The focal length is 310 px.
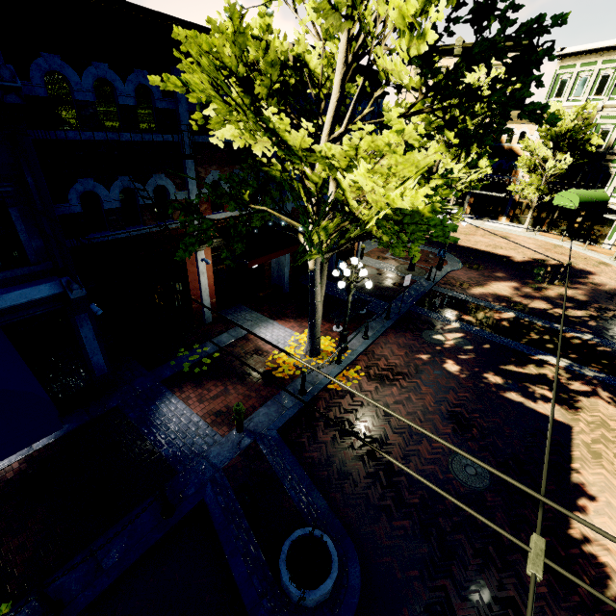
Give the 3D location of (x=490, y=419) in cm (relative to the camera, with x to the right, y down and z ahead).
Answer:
(553, 337, 934)

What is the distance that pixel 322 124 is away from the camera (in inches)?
309

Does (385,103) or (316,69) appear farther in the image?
(385,103)

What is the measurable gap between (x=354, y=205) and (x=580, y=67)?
34.4 metres

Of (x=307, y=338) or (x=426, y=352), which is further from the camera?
(x=426, y=352)

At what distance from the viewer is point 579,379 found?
1119cm

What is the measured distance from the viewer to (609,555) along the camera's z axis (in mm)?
6387

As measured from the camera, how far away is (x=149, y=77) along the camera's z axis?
5605 millimetres

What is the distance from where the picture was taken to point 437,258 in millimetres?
21484

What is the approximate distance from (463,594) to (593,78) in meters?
37.1

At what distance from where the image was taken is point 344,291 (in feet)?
52.3

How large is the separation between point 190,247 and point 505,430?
9.89 m

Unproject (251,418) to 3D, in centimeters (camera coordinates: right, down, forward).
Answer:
(-159, 310, 867)

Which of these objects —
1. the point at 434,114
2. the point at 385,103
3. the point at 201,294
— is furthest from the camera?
the point at 385,103

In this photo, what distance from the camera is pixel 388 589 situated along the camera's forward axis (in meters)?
5.70

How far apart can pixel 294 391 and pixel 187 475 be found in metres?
3.68

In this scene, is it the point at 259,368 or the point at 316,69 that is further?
the point at 259,368

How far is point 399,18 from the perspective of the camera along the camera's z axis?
372cm

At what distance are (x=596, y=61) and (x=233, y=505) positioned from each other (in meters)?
39.3

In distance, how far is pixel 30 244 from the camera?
6758 millimetres

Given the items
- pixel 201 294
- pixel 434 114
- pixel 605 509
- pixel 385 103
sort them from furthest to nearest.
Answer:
pixel 385 103, pixel 201 294, pixel 605 509, pixel 434 114

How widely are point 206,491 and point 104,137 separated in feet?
29.5

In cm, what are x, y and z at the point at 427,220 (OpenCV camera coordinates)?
(257, -187, 660)
